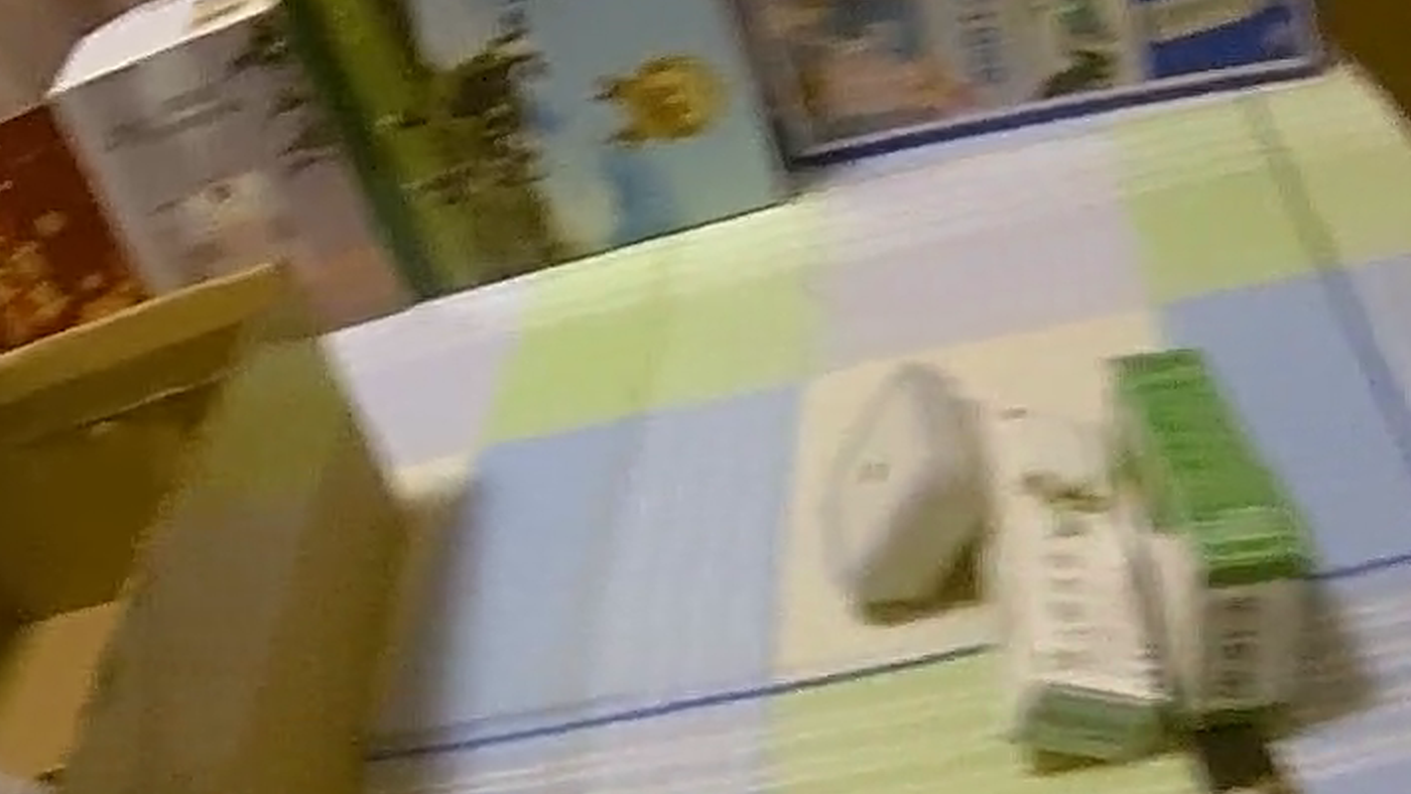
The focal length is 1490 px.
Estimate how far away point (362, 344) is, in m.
0.751
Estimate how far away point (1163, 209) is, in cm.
61.4
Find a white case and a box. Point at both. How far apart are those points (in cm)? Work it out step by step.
White case: pixel (899, 489), depth ≈ 44.9 cm
Box: pixel (155, 628), depth ≈ 38.1 cm
Offset in the image plane ≈ 21.1 cm
Depth offset = 44.9 − 38.1 = 6.8 cm
Straight-line distance = √(offset in the image plane² + depth offset²) = √(21.1² + 6.8²) = 22.2 cm
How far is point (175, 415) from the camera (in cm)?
56.5
